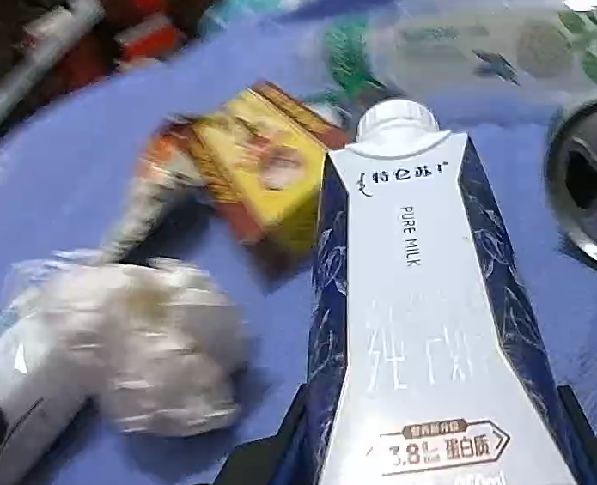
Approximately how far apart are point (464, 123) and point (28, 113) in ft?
5.523

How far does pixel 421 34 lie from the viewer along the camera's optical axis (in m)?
0.241

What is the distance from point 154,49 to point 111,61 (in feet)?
0.593

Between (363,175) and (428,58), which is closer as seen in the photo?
(363,175)

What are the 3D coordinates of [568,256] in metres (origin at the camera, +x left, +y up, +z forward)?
(-0.090, -0.004, 0.162)

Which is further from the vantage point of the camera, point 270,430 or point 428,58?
point 428,58

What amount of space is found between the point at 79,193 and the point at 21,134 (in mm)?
416

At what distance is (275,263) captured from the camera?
0.683 ft

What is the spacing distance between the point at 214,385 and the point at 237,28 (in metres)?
0.502

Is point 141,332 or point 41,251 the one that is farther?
point 41,251

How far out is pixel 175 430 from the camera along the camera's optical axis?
0.504ft

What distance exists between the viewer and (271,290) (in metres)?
0.209

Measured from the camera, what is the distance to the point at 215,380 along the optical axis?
0.527ft

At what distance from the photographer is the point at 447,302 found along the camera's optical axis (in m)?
0.103

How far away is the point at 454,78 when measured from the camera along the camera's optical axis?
0.793ft

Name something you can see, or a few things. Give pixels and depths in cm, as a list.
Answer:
- milk carton [425,324]: 10.0 cm

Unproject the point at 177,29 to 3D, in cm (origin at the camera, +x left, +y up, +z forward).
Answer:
(50.5, 81.3, 191.4)

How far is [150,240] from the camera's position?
10.94 inches
